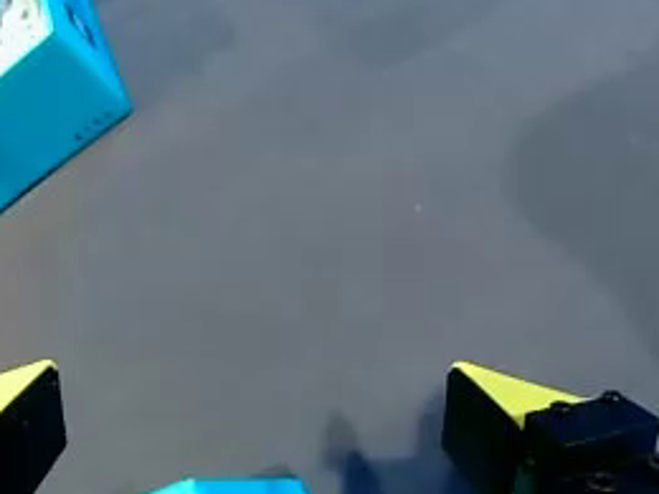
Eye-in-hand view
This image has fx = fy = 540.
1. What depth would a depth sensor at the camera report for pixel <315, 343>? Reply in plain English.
The distance from the camera to pixel <315, 343> comes out to 38.9cm.
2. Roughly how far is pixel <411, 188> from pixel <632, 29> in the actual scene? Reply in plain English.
As the crow flies, pixel <411, 188> to pixel <632, 29> is 26.0cm.
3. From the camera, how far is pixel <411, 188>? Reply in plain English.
Pixel <411, 188> is at a depth of 41.3cm.
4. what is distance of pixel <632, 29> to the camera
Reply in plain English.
The camera sees pixel <632, 29> at a depth of 40.3cm.
